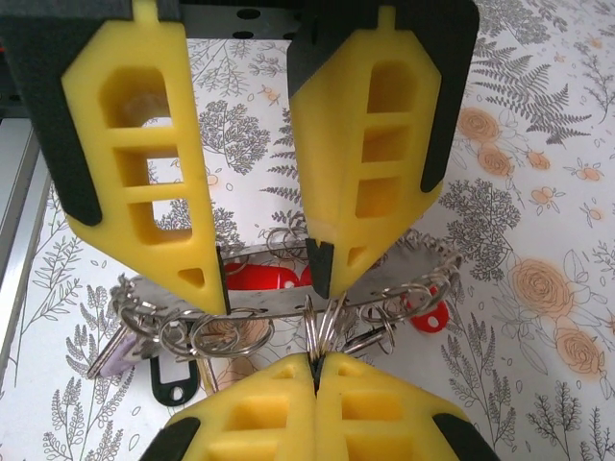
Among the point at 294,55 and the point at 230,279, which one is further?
the point at 230,279

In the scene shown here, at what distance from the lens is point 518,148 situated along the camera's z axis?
1.007 ft

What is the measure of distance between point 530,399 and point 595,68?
35.8 centimetres

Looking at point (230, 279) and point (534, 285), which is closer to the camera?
point (230, 279)

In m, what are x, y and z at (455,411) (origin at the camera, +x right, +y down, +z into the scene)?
(0.025, 0.031, 0.064)

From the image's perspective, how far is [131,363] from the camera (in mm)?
180

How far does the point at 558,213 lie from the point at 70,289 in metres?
0.328

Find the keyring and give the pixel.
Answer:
(259, 307)

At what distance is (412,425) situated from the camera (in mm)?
61

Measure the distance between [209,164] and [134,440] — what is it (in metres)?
0.170

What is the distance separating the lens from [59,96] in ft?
0.198

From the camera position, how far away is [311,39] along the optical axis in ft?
0.307

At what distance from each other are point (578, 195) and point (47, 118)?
33.8 cm

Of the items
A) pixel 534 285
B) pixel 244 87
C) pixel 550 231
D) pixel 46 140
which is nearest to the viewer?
pixel 46 140

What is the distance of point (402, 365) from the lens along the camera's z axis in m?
0.206

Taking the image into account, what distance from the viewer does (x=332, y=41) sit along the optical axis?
79 millimetres

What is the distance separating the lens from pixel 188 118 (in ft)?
0.218

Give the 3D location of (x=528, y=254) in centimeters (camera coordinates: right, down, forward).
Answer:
(14.8, 1.7, 25.3)
